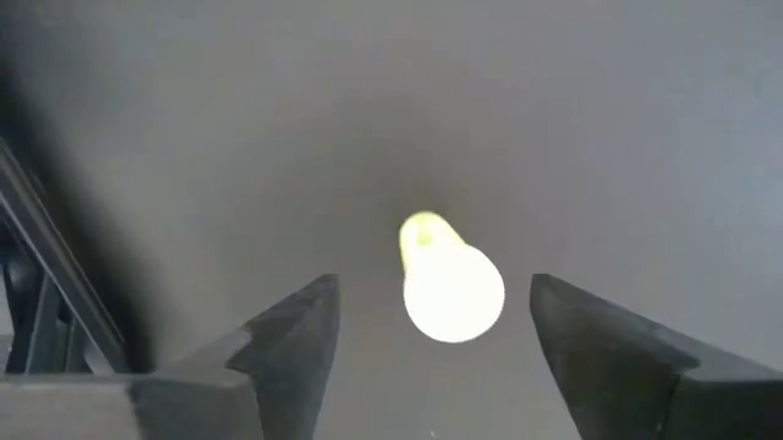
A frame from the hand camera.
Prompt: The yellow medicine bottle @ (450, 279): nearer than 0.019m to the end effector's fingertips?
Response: yep

